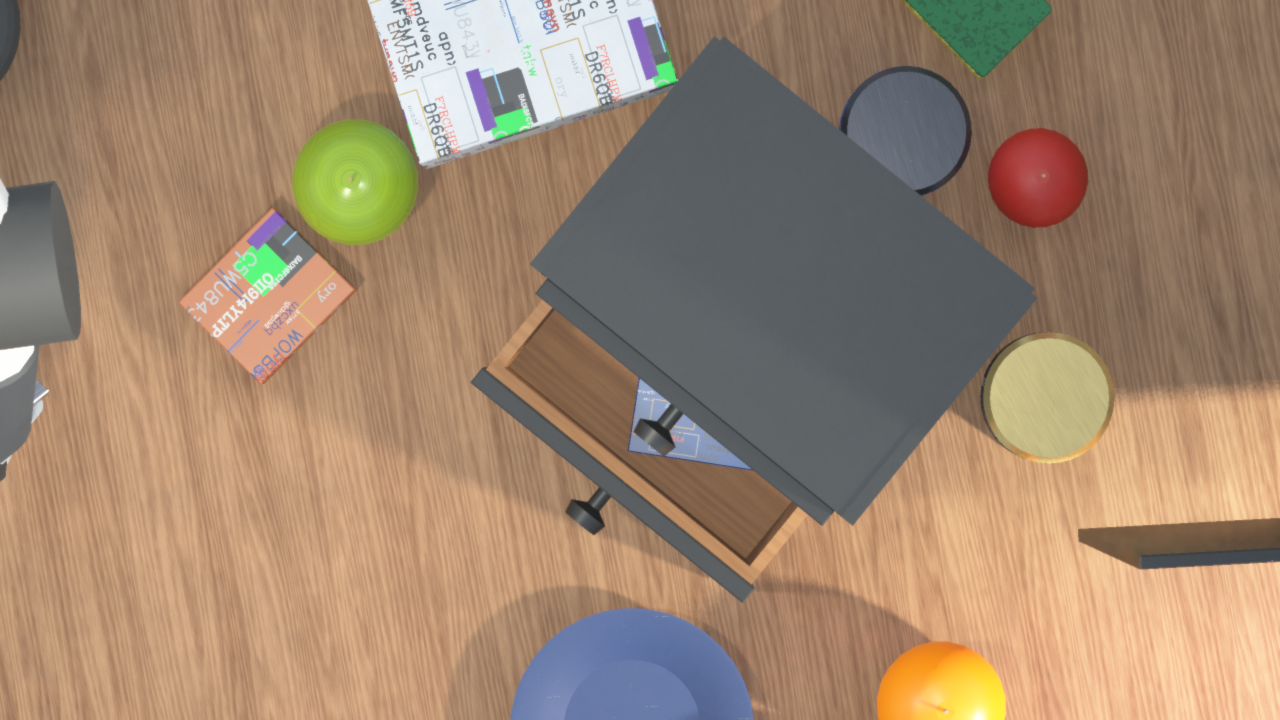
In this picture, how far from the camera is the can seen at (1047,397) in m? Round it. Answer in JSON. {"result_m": 2.8}
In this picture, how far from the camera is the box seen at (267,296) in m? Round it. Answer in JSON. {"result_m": 2.8}
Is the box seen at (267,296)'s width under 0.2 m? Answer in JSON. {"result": true}
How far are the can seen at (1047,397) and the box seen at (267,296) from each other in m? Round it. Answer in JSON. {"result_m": 0.5}
